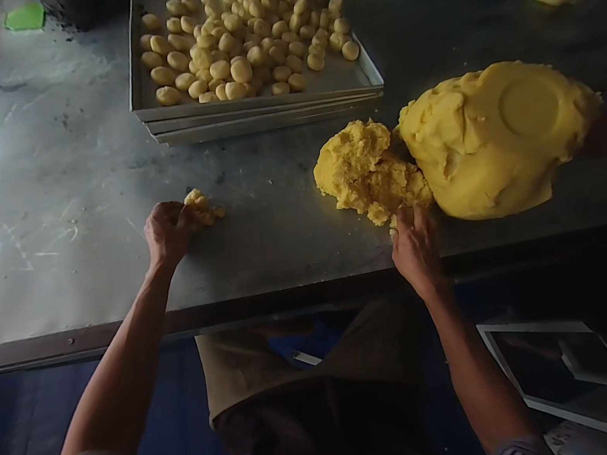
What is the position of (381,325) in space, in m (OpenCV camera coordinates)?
(0.179, 0.227, 0.591)

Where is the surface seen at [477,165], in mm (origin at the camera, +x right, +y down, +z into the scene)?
(266, -94, 391)

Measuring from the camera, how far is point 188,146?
1.903 feet

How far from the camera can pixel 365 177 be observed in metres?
0.51

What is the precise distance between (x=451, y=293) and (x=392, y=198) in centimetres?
21.8

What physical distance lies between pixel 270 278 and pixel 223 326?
0.24 m

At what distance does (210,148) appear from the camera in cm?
58.5

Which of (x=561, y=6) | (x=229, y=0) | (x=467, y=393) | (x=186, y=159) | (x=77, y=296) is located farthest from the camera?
(x=561, y=6)

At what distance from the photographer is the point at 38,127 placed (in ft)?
1.97

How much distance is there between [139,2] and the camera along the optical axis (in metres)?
0.64

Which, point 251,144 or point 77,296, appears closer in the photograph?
point 77,296

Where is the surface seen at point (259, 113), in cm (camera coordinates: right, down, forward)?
(-9.3, -23.7, 53.4)

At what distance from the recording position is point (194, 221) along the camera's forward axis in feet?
1.63

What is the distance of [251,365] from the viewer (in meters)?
0.55

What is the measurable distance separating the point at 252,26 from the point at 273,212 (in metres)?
0.47

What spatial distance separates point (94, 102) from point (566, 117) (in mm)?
942

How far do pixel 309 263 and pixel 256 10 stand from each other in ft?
2.05

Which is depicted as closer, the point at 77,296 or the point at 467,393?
the point at 467,393

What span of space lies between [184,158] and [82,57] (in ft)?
1.56

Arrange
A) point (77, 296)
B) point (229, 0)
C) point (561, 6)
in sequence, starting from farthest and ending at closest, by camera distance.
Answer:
1. point (561, 6)
2. point (229, 0)
3. point (77, 296)

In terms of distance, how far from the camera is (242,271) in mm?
489

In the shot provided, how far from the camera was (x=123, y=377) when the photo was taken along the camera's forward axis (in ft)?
1.04

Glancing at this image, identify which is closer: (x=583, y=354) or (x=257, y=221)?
(x=257, y=221)
